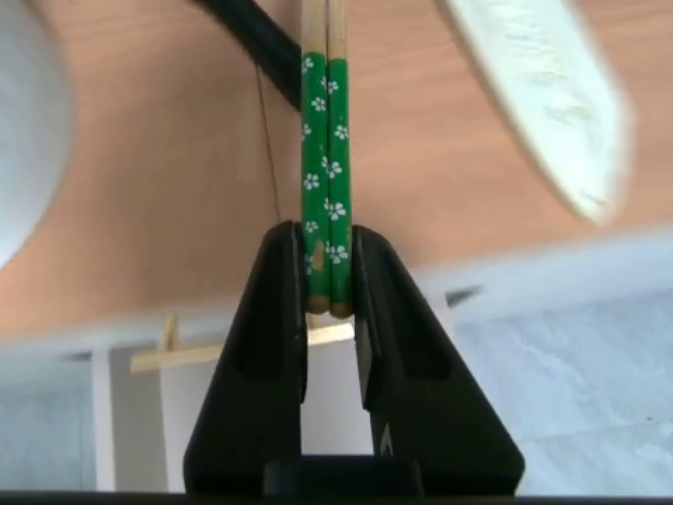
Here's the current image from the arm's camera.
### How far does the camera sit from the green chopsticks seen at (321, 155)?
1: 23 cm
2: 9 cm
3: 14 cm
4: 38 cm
3

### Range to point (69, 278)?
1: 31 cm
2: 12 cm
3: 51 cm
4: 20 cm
4

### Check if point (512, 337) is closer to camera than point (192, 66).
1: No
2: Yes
1

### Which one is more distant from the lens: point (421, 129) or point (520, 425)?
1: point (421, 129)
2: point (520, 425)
2

